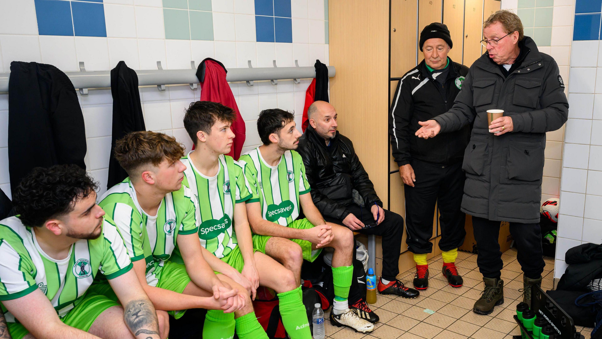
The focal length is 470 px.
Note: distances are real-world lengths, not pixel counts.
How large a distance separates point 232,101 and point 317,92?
0.82m

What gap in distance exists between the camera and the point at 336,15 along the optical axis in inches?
134

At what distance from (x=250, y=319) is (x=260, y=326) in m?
0.07

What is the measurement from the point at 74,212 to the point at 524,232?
2.34 m

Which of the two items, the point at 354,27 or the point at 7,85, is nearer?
the point at 7,85

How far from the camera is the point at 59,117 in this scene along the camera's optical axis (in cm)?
209

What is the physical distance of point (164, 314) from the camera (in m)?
1.91

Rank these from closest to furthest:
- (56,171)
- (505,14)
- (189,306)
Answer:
(56,171), (189,306), (505,14)

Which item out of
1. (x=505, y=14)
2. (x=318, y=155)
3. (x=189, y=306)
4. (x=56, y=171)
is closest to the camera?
(x=56, y=171)

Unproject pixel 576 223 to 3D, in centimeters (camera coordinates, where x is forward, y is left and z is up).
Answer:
(292, -172, -34)

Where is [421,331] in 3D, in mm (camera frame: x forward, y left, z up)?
(2623, -678, -909)

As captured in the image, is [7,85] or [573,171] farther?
[573,171]

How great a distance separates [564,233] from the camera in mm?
2967

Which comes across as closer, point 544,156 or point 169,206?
point 169,206

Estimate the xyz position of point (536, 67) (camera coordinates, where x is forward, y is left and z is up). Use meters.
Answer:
(2.55, -1.29, 0.56)

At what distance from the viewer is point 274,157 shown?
2699mm

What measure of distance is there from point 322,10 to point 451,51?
104cm

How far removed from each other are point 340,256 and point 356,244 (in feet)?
1.11

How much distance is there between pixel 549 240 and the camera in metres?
3.61

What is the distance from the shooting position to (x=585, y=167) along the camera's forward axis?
2.84 metres

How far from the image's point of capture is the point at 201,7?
2.75 meters

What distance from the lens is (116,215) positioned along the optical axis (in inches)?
75.7

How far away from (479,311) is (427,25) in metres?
1.92
